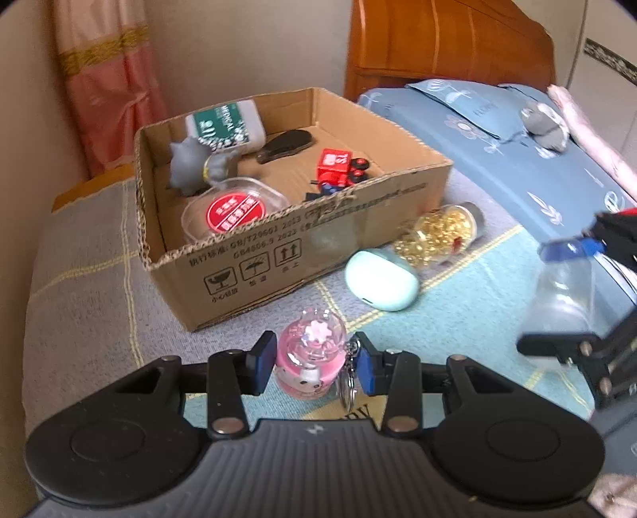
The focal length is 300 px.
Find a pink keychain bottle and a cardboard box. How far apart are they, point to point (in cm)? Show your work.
Pink keychain bottle: pixel (311, 355), depth: about 12.8 cm
Cardboard box: pixel (279, 255), depth: about 19.4 cm
Difference across the image: about 5.2 cm
Depth difference = 19.4 - 12.8 = 6.6 cm
Distance = sqrt(difference across the image^2 + depth difference^2) = sqrt(5.2^2 + 6.6^2) = 8.4 cm
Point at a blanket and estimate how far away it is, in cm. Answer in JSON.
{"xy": [80, 287], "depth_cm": 21.4}
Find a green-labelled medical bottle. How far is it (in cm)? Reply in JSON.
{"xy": [225, 126], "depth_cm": 29.6}
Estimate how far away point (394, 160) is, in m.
0.293
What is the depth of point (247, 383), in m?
0.101
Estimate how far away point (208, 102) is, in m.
0.885
